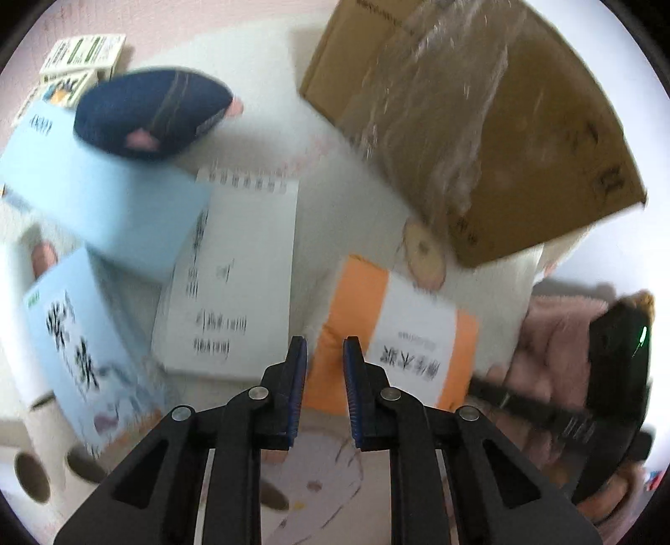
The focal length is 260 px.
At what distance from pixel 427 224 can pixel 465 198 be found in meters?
0.05

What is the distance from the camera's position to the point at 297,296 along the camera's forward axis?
0.17 m

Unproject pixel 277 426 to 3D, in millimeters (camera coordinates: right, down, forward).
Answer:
(-17, 47, 71)

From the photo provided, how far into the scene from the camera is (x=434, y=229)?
0.23m

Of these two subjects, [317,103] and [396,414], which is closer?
[396,414]

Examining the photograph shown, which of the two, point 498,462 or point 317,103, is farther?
point 317,103

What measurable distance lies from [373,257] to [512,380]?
0.23m

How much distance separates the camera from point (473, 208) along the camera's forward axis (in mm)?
194

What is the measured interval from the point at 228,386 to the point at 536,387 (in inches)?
12.15

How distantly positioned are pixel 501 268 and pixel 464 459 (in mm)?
281

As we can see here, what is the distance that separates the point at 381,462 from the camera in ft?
0.56

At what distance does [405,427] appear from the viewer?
0.210 ft

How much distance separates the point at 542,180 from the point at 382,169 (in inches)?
5.66

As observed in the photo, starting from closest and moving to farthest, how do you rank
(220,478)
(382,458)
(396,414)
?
(220,478), (396,414), (382,458)

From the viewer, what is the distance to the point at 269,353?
153mm

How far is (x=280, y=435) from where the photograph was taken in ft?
0.22

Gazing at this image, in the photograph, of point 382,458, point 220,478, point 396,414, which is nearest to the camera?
point 220,478

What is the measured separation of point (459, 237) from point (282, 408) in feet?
0.72

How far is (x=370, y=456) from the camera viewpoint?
16.8 centimetres

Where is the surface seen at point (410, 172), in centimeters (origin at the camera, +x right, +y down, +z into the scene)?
(7.0, -9.5, 20.8)

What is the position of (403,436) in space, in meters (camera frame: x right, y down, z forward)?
(0.020, 0.044, 0.061)

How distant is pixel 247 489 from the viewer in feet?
0.15
